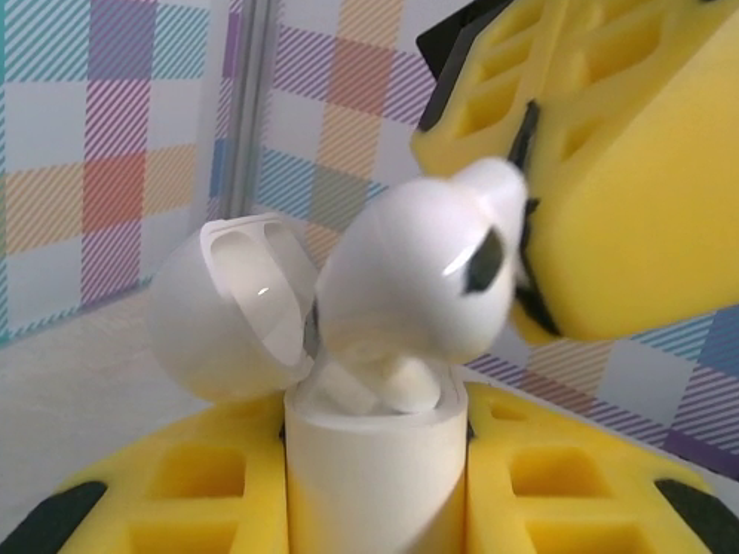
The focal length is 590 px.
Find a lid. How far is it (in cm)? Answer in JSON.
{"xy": [232, 293], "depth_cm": 5.9}
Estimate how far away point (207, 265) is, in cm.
5.8
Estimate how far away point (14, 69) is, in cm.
53.9
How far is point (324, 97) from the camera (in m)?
0.804
